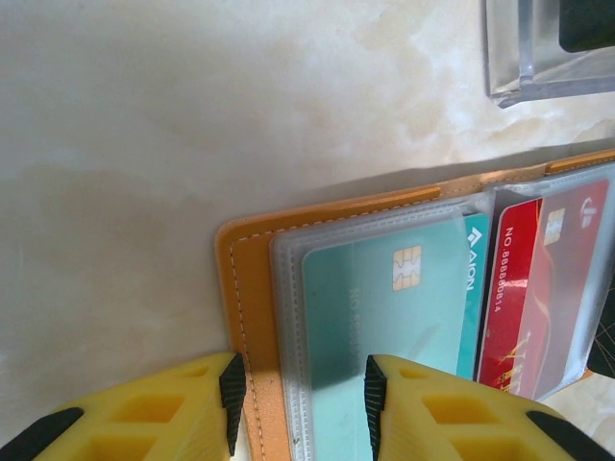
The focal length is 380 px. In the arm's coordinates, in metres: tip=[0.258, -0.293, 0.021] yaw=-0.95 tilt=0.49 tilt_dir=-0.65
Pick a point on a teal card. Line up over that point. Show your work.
Teal card: pixel (398, 293)
Where the gripper would land: (304, 371)
Gap right in the picture ~ 0.024 m
Gap up in the picture ~ 0.018 m
Picture right, in the arm's axes = (cos(yaw), sin(yaw)) = (cos(-0.95), sin(-0.95)) = (0.582, -0.813)
Picture up, in the arm's axes = (-sin(yaw), cos(yaw)) = (0.813, 0.582)
Move = gap right * picture right + gap up * picture up = 0.024 * (0.582, -0.813) + 0.018 * (0.813, 0.582) = (0.029, -0.009) m
Goal = tip + move = (0.258, -0.293) + (0.029, -0.009) = (0.287, -0.302) m
Length of the move = sqrt(0.029**2 + (-0.009)**2) = 0.030 m
Lined up already (within 0.02 m)? 0.030 >= 0.02, so no
